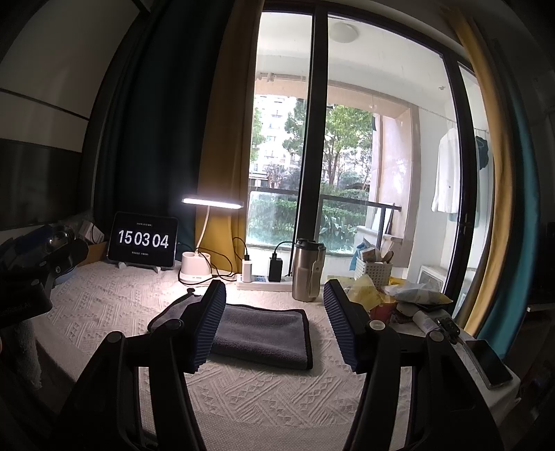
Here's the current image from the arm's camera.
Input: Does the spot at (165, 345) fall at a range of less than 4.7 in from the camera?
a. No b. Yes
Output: b
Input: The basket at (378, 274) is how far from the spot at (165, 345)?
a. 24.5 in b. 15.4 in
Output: a
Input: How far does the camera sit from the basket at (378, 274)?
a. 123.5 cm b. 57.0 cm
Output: b
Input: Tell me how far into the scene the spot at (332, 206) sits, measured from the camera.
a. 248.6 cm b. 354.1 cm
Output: a
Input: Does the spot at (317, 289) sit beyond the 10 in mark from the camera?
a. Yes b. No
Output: a
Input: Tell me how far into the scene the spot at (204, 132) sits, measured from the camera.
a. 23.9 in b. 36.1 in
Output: a
